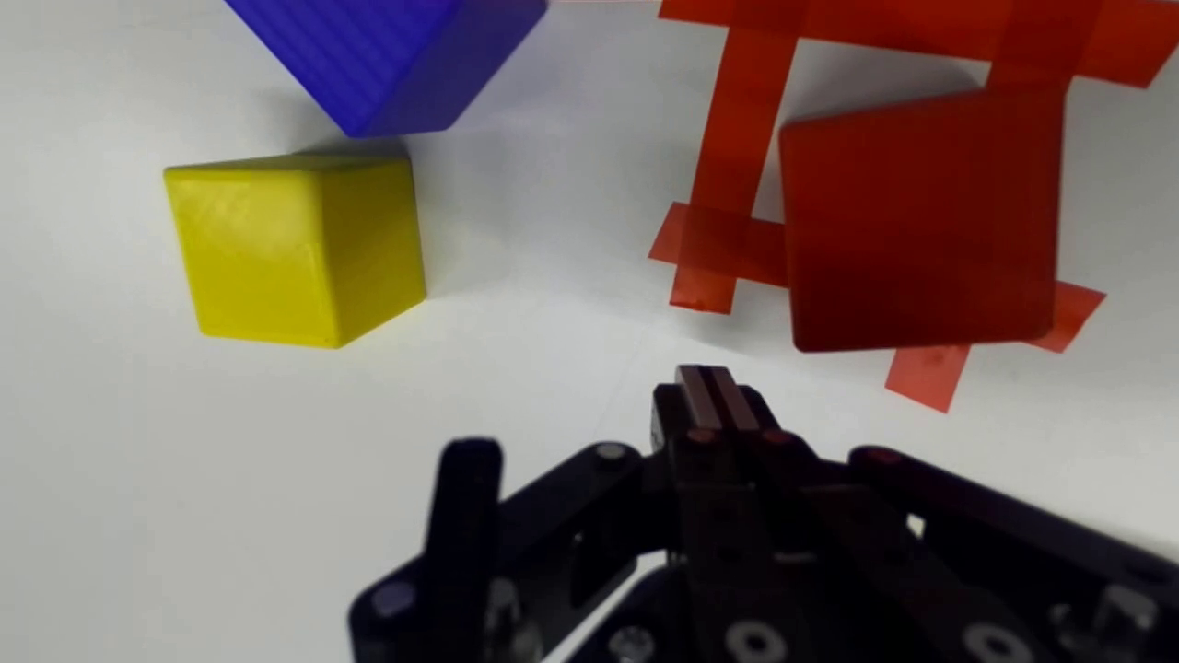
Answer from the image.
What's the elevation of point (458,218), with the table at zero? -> roughly 0.0 in
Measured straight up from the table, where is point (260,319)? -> roughly 2.0 in
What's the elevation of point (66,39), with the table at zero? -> roughly 0.0 in
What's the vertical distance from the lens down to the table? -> roughly 7.4 in
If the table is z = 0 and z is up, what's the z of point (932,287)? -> roughly 2.0 in
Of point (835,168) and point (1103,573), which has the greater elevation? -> point (1103,573)
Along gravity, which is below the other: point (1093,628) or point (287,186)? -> point (287,186)
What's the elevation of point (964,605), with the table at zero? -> roughly 4.7 in
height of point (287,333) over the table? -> roughly 2.0 in
